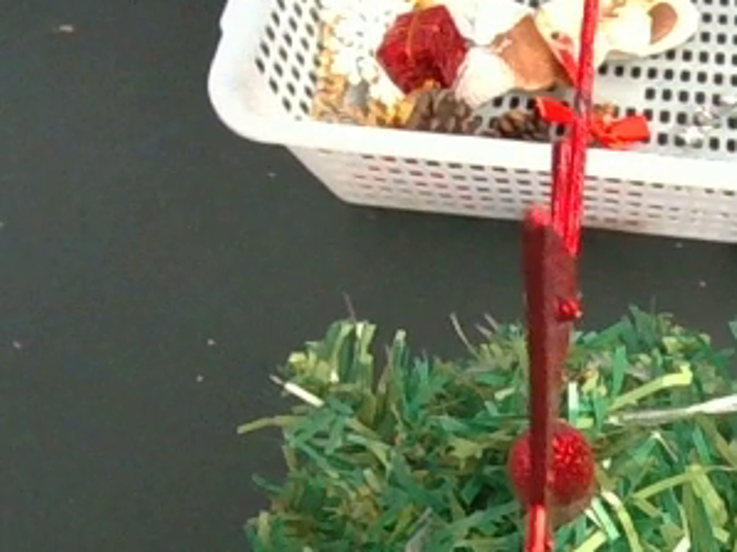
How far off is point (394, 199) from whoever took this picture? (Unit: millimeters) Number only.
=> 515
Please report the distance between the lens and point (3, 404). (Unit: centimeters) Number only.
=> 51.6
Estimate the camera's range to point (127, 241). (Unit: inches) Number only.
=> 21.9
